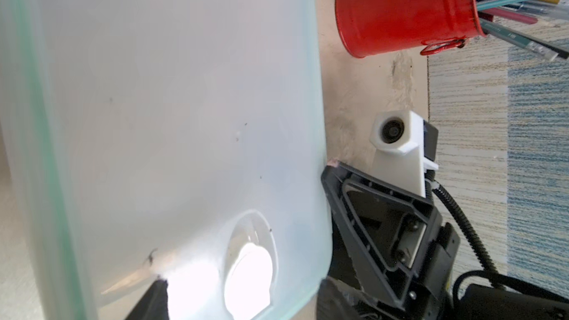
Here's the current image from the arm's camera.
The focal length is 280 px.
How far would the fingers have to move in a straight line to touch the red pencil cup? about 0.27 m
